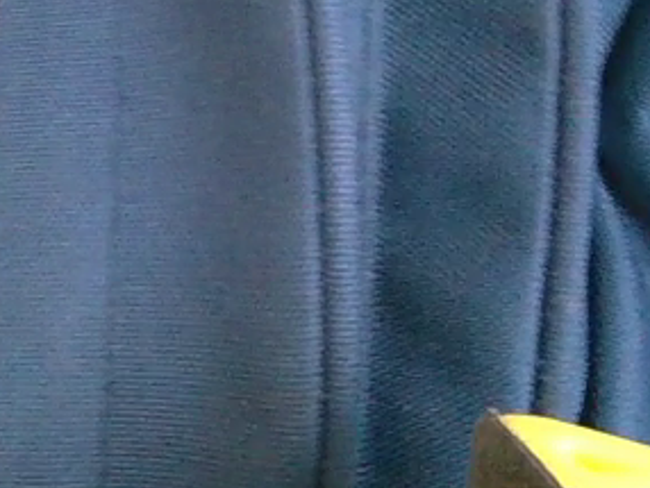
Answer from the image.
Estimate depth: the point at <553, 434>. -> about 90 mm
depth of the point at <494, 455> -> about 93 mm
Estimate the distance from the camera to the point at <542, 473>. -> about 83 mm
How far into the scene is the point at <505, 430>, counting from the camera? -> about 91 mm
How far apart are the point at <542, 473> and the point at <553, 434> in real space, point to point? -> about 8 mm
